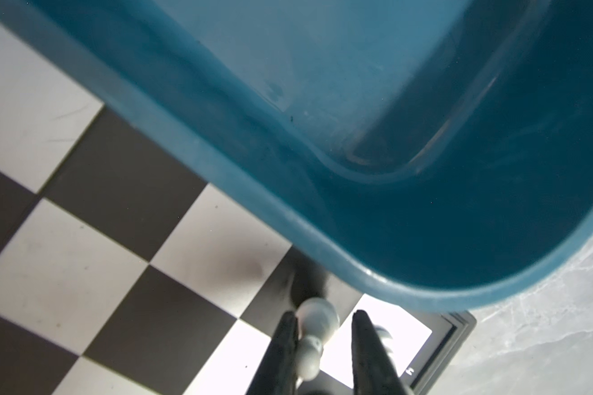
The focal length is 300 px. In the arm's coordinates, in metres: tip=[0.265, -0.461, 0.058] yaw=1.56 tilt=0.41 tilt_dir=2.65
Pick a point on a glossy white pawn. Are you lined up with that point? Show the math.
Glossy white pawn: pixel (310, 351)
Where the gripper would land: (320, 320)
Error right in the image: about -0.004 m
Error up in the image: about -0.004 m
Image right, in the arm's axes = (cos(yaw), sin(yaw)) = (cos(1.56), sin(1.56)) = (0.011, 1.000)
Image up, in the arm's axes = (-sin(yaw), cos(yaw)) = (-1.000, 0.011)
Move = error right * image right + error up * image up = -0.004 * (0.011, 1.000) + (-0.004) * (-1.000, 0.011) = (0.004, -0.004) m
Target = tip + move = (0.265, -0.461) + (0.004, -0.004) = (0.269, -0.465) m
Distance to move = sqrt(0.004^2 + (-0.004)^2) = 0.006 m
Lined up (within 0.02 m)? 0.006 < 0.02, so yes
